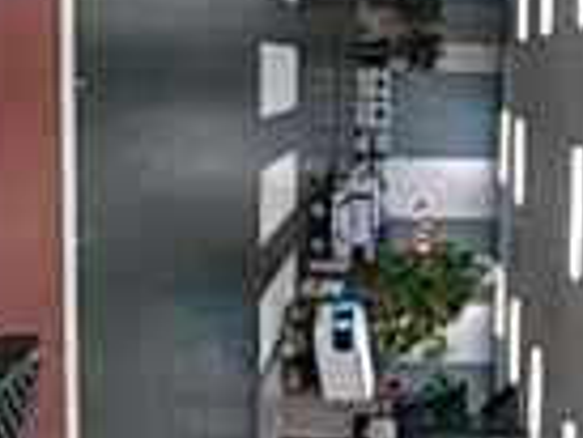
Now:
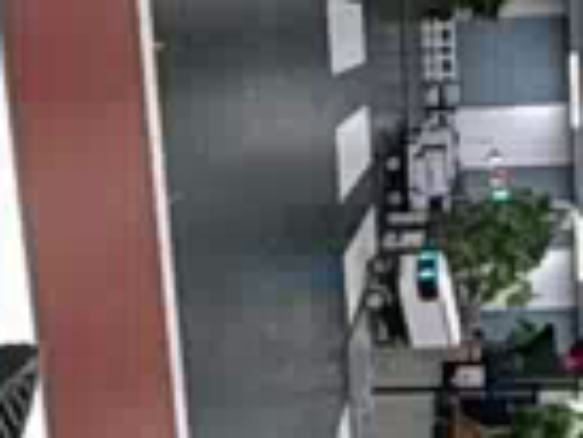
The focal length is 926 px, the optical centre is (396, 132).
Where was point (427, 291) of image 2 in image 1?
[342, 341]
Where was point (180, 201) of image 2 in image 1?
[89, 241]
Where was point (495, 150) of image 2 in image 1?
[422, 201]
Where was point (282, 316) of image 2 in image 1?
[192, 359]
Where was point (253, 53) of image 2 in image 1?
[180, 93]
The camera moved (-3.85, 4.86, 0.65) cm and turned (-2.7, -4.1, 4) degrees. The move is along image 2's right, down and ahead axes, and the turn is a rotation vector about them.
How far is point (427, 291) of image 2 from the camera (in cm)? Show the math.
In image 1: (342, 341)
Lens distortion: small
Without the rotation = (342, 341) rotated by (2.7, 4.1, -4) degrees = (422, 296)
Disparity in x = 422 - 427 = -5 px, too small to triangulate
Depth by eye: about 743.3 cm
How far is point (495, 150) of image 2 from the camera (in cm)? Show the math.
In image 1: (422, 201)
Lens distortion: small
Without the rotation = (422, 201) rotated by (2.7, 4.1, -4) degrees = (492, 153)
Disparity in x = 492 - 495 = -3 px, too small to triangulate
Depth by eye: about 1140.9 cm
